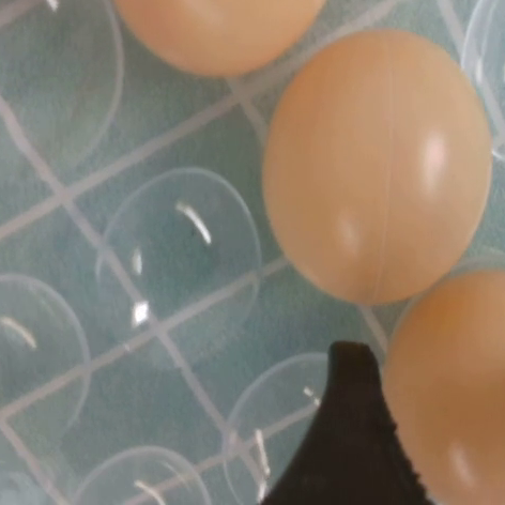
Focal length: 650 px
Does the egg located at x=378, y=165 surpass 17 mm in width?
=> Yes.
